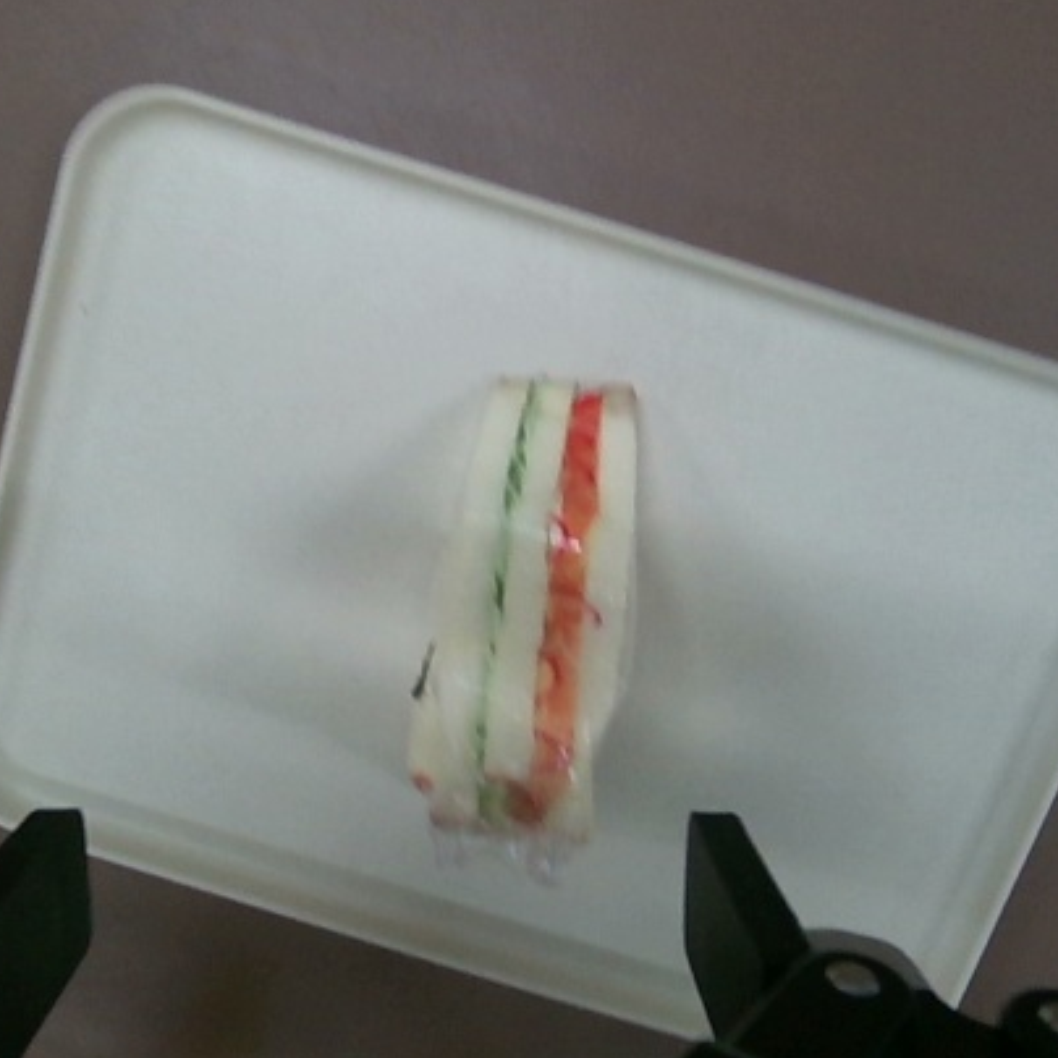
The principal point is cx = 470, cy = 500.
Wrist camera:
- If the camera's axes are x forward, y right, z up, what are the coordinates of the sandwich relative to the camera, in inches?
= (12.1, 0.7, -1.4)
